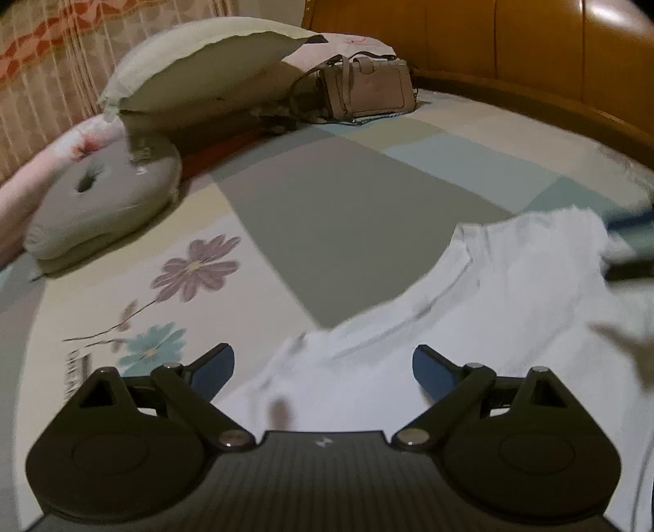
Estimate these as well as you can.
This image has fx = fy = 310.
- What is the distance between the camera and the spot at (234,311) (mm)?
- 255 mm
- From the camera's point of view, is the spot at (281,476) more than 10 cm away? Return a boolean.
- false
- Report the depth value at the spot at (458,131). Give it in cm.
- 49.0 cm
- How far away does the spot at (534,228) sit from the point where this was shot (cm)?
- 25.1 cm
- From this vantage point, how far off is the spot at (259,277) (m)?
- 0.281 m
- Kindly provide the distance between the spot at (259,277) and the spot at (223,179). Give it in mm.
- 265 mm
